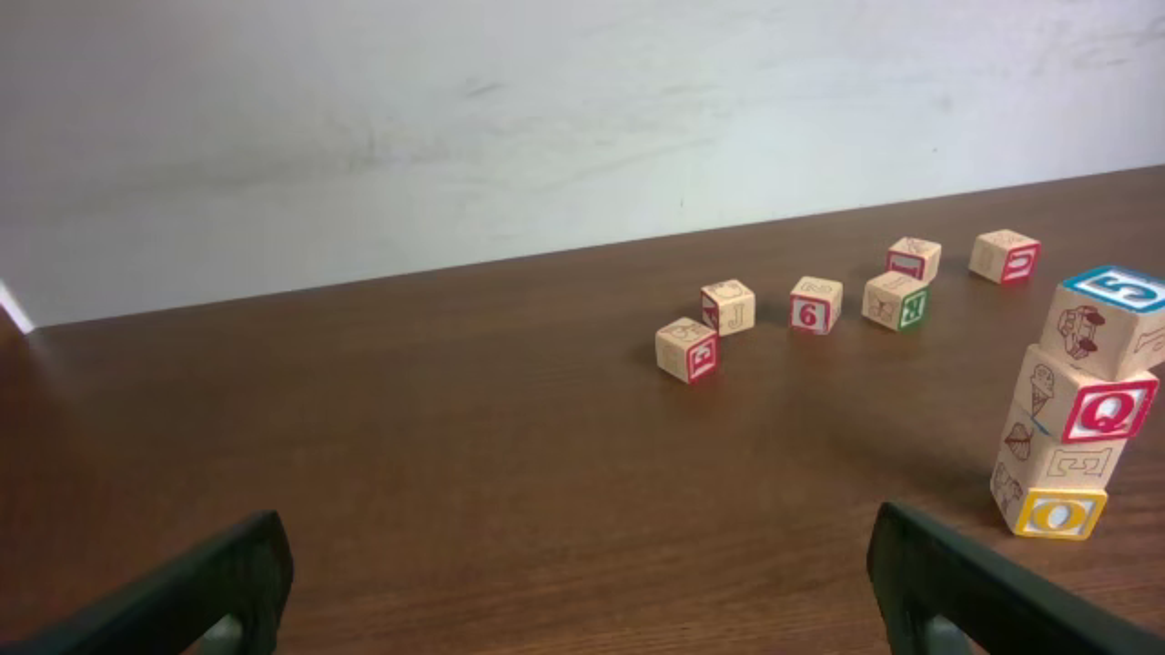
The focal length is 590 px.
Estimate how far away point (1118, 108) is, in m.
0.599
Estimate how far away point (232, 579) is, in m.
0.079
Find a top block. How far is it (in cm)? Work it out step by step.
Pixel: (1107, 319)
Endpoints: (1094, 374), (1123, 269)
Apparent span = √((1123 - 1094)² + (374 - 269)²) = 109 px
True span ≈ 4.3 cm
Distance = focal length · true span / apparent span = 590 · 4.3 / 109 = 23.3 cm
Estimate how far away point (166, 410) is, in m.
0.458
